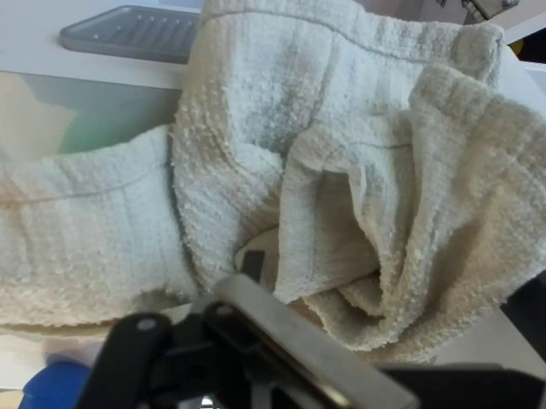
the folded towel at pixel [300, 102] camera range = 16.2 centimeters.
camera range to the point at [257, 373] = 9.4 centimeters.
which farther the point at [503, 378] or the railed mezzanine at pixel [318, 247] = No railed mezzanine in view.
